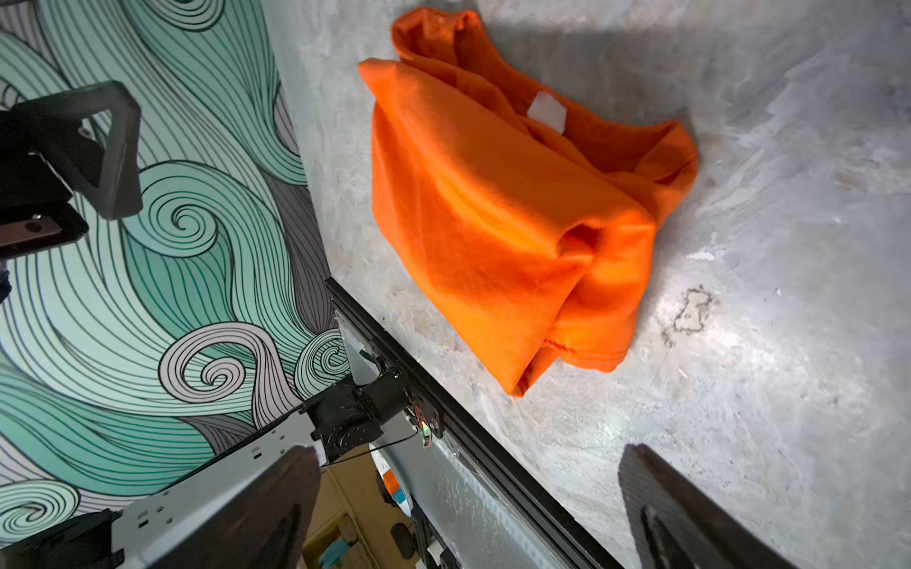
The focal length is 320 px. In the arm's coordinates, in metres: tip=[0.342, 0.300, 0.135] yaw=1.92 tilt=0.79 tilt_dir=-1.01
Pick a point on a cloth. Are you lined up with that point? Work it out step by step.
Cloth: at (520, 216)
Where the gripper would land if lowered vertically: (626, 289)
Error right in the picture ≈ -0.037 m
Error up in the picture ≈ 0.040 m
Picture right, in the arm's axes = (cos(yaw), sin(yaw)) = (cos(1.92), sin(1.92)) = (-0.342, 0.940)
Picture up, in the arm's axes = (-sin(yaw), cos(yaw)) = (-0.940, -0.342)
Move = error right × picture right + error up × picture up = -0.037 × (-0.342, 0.940) + 0.040 × (-0.940, -0.342) = (-0.025, -0.048) m
Goal = tip + move = (0.342, 0.300) + (-0.025, -0.048) = (0.317, 0.252) m
Length of the move = √((-0.025)² + (-0.048)²) = 0.054 m
Lined up (within 0.02 m)? 0.054 ≥ 0.02, so no
